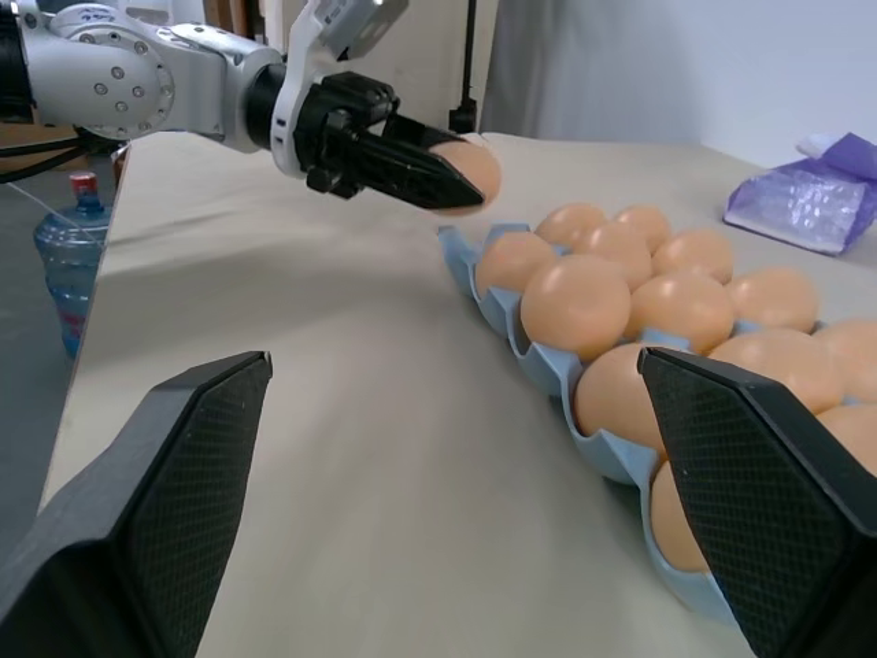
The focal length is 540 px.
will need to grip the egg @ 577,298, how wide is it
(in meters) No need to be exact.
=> Close to 0.04 m.
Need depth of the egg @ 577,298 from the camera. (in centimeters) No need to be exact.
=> Looks like 21 cm.
